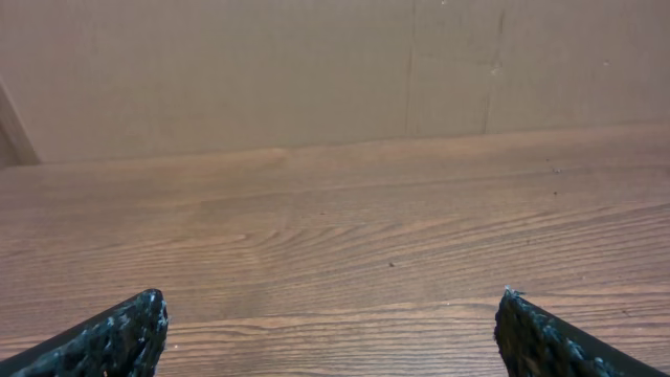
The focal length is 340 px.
(1) Check whether the distance from the camera to the brown cardboard wall located at [315, 63] is below 110 cm.
a: Yes
b: No
Solution: a
(2) From where the camera stands, is the point at [464, 21] or the point at [119, 281] closer?
a: the point at [464, 21]
b: the point at [119, 281]
Solution: b
(3) how far away is the point at [464, 21] from the brown cardboard wall located at [315, 63]
a: 25 cm
b: 36 cm
Solution: a
(4) What's the camera's distance to the point at [18, 126]?
a: 96 cm
b: 158 cm
c: 59 cm
Solution: c
(5) For this image, determine the depth of the point at [653, 68].
a: 117 cm
b: 15 cm
c: 59 cm
d: 30 cm
Solution: c
(6) Is the point at [551, 246] more than 17 cm from where the picture was taken?
a: Yes
b: No
Solution: a
(7) nearer the camera? the point at [257, 290] or the point at [136, 119]
a: the point at [136, 119]
b: the point at [257, 290]
Solution: b
(8) Taking depth into account, what's the distance between the point at [551, 246] and the point at [136, 119]?
a: 65 cm
b: 26 cm
c: 41 cm
d: 103 cm
Solution: a
